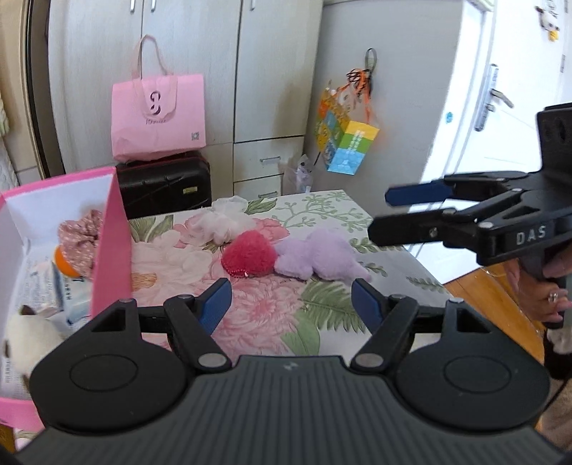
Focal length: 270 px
- depth reading for point (277, 95): 101.0 cm.
- greater camera distance (point (181, 416), point (457, 63)): Point (457, 63).
- point (473, 295) depth: 116.1 cm.
- measured depth of point (131, 73): 68.0 cm.
